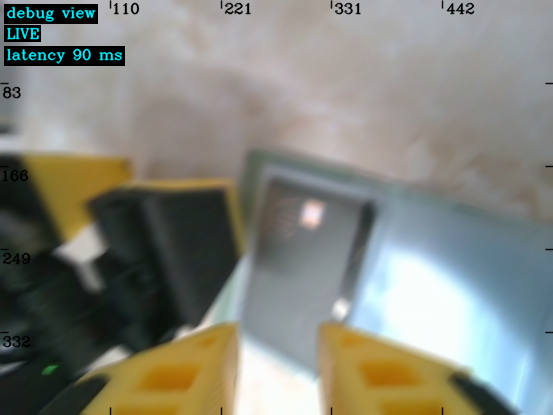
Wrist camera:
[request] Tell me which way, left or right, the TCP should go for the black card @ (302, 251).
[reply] Right.
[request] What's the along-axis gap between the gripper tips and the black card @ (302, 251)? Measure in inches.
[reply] 3 inches.
